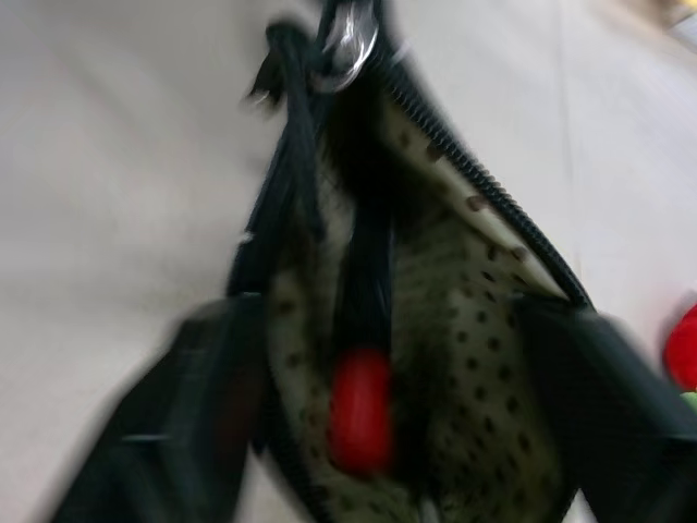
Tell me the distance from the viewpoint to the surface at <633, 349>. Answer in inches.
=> 2.8 inches.
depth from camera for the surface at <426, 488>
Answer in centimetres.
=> 11.5 centimetres.
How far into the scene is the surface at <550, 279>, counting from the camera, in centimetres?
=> 8.9 centimetres.
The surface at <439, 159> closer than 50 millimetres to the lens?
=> Nope.
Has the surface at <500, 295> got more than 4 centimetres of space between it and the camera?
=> Yep.
